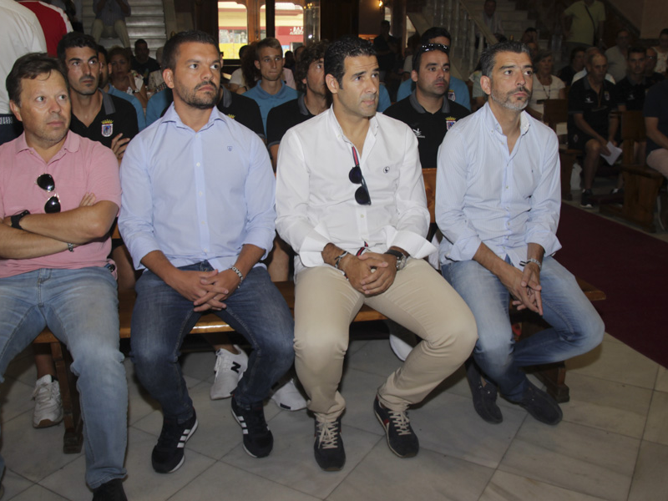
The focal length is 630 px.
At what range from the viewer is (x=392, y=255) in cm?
245

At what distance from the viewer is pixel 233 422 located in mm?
2659

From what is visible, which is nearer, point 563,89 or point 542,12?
point 563,89

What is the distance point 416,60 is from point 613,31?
893 centimetres

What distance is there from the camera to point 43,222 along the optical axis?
2.24m

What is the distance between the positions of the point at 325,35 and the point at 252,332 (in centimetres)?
1368

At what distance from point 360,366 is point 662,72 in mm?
8154

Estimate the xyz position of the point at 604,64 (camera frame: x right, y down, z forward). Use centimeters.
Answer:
(276, -190, 644)

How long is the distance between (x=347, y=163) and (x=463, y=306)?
2.40 ft

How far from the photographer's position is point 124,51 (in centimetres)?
655

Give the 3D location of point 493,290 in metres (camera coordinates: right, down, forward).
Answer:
(0.64, 0.16, 2.52)

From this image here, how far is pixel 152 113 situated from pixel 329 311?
7.41 ft

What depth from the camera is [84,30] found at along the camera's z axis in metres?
10.0

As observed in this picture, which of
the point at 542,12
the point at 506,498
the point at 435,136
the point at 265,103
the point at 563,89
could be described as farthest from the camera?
the point at 542,12

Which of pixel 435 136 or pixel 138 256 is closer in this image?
pixel 138 256

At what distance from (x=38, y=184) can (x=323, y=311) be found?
114 cm

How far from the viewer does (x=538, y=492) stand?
2.21 m

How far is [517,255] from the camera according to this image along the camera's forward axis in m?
2.68

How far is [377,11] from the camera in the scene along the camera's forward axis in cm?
1521

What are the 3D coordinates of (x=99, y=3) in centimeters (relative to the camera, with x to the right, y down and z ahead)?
(-347, -366, 940)

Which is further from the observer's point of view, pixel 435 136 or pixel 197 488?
pixel 435 136

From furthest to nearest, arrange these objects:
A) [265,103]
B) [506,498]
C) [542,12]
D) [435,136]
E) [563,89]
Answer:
[542,12]
[563,89]
[265,103]
[435,136]
[506,498]

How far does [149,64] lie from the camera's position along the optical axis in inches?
348
